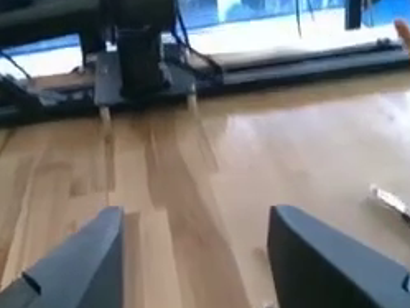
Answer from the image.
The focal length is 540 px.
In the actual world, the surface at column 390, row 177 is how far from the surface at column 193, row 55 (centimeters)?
33.9 centimeters
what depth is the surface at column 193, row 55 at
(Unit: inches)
28.6 inches
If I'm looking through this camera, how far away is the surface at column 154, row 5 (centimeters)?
59.3 centimeters
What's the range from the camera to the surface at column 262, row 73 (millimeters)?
694 millimeters
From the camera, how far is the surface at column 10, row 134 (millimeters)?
626 millimeters
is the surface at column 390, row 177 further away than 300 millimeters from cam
yes
